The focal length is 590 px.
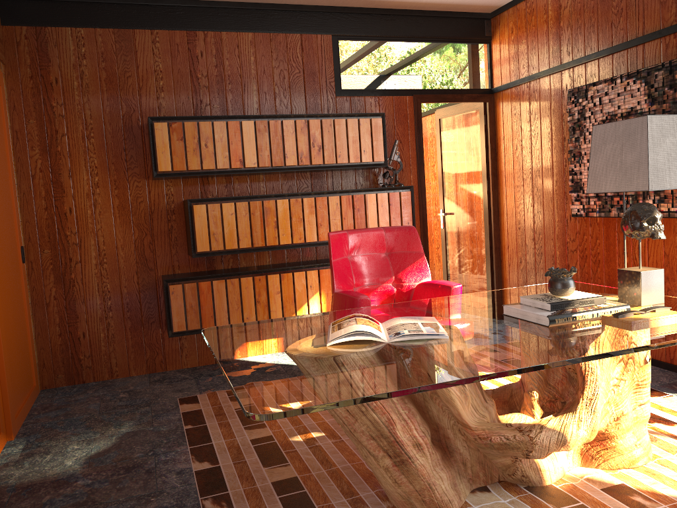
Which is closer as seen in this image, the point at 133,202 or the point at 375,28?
the point at 133,202

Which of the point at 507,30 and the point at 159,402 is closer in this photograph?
the point at 159,402

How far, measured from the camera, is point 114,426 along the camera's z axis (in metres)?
3.16

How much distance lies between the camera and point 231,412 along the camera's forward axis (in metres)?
3.26

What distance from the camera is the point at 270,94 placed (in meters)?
4.30

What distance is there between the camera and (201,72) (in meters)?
4.13

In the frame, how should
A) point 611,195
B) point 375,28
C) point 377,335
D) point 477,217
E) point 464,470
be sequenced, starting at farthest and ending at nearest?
1. point 477,217
2. point 375,28
3. point 611,195
4. point 464,470
5. point 377,335

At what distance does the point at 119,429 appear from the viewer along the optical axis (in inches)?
123

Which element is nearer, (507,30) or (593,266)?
(593,266)

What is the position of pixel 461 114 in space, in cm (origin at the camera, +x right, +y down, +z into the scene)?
(110, -124, 521)

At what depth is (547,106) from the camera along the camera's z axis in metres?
4.29

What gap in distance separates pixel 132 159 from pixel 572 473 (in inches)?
129

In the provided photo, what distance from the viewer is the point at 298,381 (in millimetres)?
1650

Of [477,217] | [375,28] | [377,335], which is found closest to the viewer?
[377,335]

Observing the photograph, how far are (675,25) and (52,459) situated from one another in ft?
12.9

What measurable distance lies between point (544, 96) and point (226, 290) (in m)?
2.70

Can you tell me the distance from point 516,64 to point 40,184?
358 cm

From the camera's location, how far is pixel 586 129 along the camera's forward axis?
386 centimetres

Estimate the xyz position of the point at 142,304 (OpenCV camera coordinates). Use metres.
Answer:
(-1.37, 0.35, 4.11)

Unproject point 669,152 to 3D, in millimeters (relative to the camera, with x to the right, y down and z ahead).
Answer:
(1219, -374, 2160)

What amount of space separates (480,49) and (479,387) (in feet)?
11.5

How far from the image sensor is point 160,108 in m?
4.06

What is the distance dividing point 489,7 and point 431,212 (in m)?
2.13
